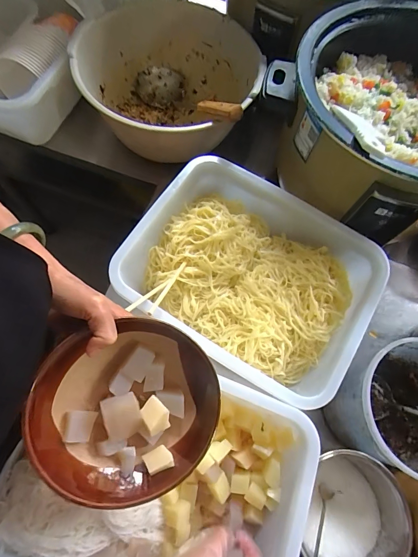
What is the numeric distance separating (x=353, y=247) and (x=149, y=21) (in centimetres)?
57.9

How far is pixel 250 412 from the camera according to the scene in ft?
1.396

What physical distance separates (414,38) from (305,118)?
0.255 meters

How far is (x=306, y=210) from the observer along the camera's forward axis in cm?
50.4

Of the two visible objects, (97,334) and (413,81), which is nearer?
(97,334)

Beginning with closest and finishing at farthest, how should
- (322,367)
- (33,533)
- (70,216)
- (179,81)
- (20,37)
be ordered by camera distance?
(33,533) → (322,367) → (20,37) → (179,81) → (70,216)

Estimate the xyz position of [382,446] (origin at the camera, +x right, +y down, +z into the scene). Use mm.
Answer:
(188, 182, 359)

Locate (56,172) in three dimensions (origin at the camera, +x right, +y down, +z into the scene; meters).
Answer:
(-0.401, -0.279, 0.872)

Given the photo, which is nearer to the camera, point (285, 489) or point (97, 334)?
point (97, 334)

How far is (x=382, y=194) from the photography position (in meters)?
0.428

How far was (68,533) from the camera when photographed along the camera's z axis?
0.353m

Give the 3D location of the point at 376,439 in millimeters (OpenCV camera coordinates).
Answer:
(183, 176, 362)

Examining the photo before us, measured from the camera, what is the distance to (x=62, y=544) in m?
0.348

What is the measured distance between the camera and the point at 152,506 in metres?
0.399

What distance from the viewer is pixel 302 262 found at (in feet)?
1.654

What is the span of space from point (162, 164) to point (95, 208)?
469 millimetres

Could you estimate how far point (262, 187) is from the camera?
0.513 metres

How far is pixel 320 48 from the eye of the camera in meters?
0.482

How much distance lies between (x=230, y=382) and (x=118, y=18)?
0.684m

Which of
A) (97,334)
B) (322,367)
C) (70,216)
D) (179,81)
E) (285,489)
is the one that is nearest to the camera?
(97,334)

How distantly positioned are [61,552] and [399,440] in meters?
0.432

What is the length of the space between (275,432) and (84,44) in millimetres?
701
